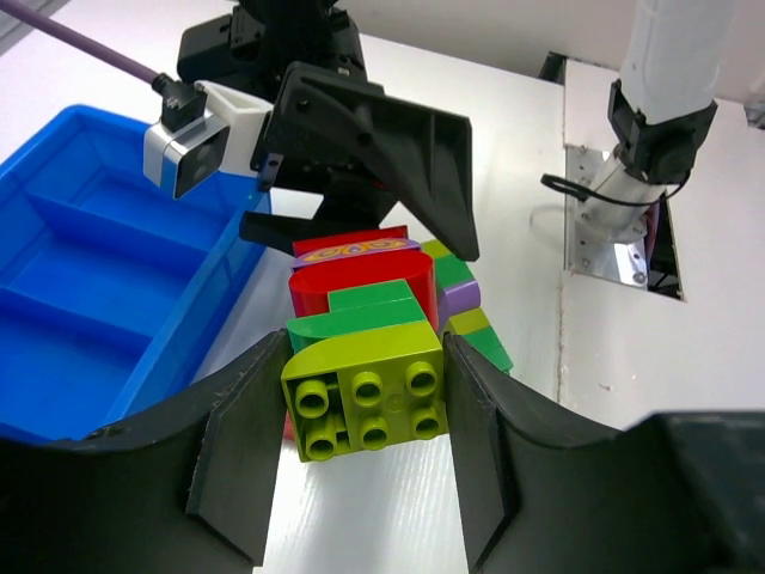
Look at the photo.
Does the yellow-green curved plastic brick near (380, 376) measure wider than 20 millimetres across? yes
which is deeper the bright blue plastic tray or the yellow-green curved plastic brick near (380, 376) the bright blue plastic tray
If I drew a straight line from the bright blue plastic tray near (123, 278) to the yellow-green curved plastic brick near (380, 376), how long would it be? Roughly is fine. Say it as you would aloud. three hundred seventy-two millimetres
